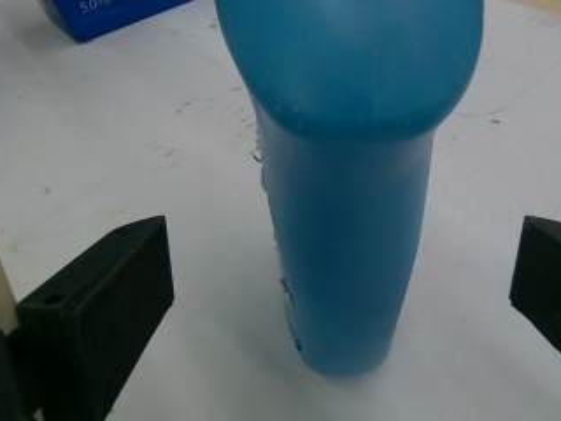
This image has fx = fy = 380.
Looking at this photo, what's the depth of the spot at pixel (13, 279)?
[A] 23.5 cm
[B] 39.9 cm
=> A
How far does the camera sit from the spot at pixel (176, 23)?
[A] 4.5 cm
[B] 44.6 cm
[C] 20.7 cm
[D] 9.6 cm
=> B
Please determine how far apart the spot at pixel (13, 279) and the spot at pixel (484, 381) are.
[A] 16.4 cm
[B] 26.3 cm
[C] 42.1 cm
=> B
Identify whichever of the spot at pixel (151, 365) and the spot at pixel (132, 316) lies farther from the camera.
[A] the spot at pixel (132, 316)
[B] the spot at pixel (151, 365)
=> B
